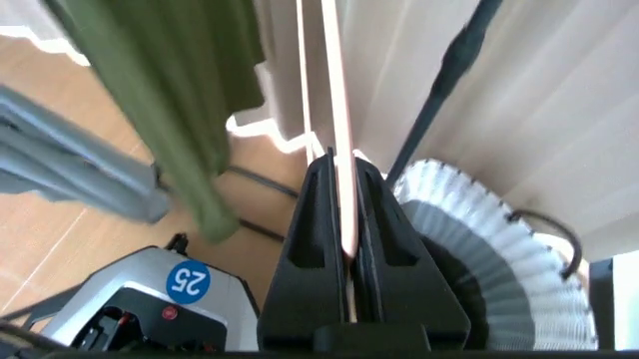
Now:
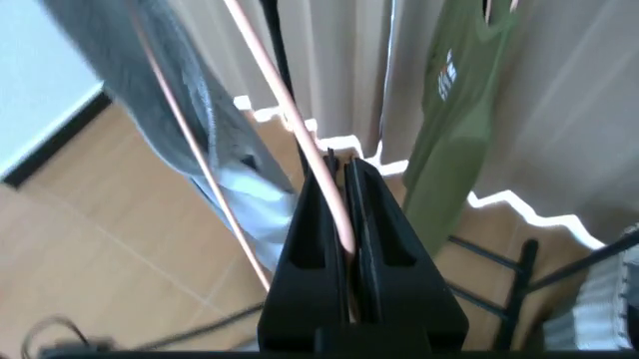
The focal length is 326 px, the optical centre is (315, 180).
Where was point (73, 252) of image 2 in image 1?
out of view
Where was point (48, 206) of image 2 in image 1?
out of view
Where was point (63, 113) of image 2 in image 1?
out of view
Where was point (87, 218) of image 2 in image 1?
out of view
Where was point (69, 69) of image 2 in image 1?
out of view
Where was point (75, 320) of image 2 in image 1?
out of view
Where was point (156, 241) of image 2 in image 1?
out of view
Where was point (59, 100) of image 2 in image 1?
out of view
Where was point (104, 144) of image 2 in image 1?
out of view
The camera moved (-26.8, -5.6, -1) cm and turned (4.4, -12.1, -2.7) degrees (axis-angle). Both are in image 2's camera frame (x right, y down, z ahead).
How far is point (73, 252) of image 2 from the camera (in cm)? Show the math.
In image 1: out of view, so can't triangulate
Estimated depth ≈ 124.0 cm
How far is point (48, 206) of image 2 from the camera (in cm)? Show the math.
In image 1: out of view, so can't triangulate
Estimated depth ≈ 133.9 cm
